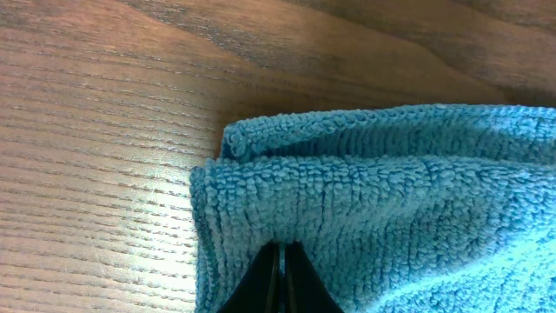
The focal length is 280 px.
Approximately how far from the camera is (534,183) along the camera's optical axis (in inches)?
3.16

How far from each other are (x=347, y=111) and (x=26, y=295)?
0.13m

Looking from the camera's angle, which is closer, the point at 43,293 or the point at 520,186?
the point at 520,186

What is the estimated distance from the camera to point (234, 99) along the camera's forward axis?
8.8 cm

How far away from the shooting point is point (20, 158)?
0.294 feet

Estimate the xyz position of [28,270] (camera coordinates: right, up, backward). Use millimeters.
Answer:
(-88, -40, -98)

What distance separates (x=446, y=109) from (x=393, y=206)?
0.109 feet

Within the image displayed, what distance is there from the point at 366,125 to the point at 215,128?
4.6 centimetres

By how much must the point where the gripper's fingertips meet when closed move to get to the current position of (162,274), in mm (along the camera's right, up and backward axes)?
(-41, -8, -4)

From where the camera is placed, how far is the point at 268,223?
0.08 meters

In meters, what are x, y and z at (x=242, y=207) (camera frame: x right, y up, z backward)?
(-0.010, -0.014, -0.077)

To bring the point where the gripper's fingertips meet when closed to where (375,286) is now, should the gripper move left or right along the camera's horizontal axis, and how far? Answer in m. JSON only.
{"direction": "right", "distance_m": 0.031}

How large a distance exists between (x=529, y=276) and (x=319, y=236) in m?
0.08

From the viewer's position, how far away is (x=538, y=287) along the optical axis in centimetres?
9.9

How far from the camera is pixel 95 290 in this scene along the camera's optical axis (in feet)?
0.33

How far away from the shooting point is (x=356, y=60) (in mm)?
86

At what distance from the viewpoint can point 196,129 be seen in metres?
0.09

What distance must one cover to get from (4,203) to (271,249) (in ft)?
0.29

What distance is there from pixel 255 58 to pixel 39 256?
0.10m

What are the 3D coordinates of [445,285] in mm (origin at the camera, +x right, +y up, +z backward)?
(56, -43, -94)

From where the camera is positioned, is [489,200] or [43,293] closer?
[489,200]

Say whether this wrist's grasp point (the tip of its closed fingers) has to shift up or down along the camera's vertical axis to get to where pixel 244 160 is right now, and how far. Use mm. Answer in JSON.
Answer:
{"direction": "up", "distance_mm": 33}

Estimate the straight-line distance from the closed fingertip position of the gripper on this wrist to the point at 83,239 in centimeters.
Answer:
6.7

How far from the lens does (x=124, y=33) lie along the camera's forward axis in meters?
0.08
